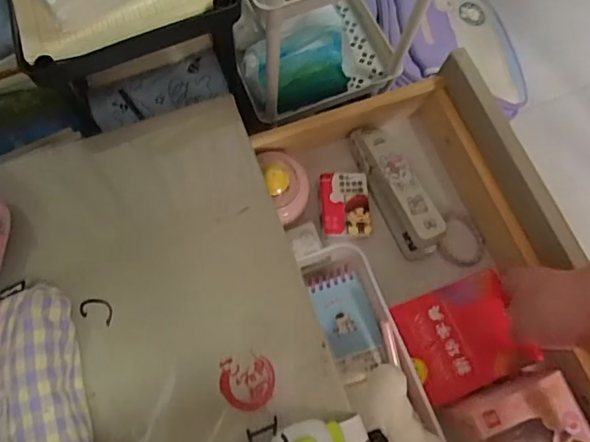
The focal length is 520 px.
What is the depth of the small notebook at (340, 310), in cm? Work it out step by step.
Opposite edges: (330, 274), (360, 354)
Physical span ≈ 8.7 cm
Span in pixels = √((360 - 330)² + (354 - 274)²) = 85 px
Distance = focal length × physical span / span in pixels = 520 × 8.7 / 85 = 53.2 cm
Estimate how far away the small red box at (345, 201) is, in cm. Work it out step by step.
Opposite edges: (345, 172), (345, 236)
Physical span ≈ 7.3 cm
Span in pixels = 236 - 172 = 64 px
Distance = focal length × physical span / span in pixels = 520 × 7.3 / 64 = 59.3 cm
